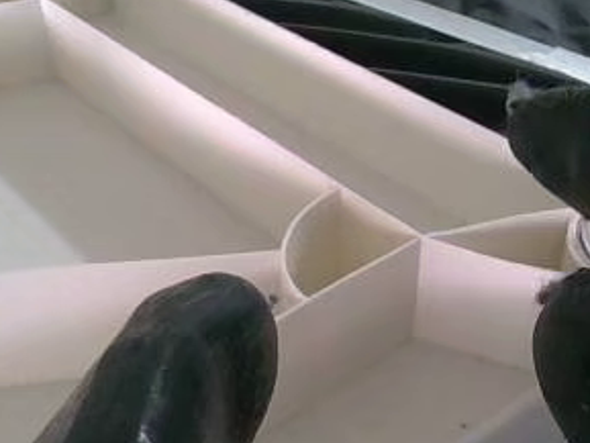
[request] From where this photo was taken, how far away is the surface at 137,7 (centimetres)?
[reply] It's about 34.8 cm away.
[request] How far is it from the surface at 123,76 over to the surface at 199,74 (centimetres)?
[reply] Around 4.0 cm, point to point.
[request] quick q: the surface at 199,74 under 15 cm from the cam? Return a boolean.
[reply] False
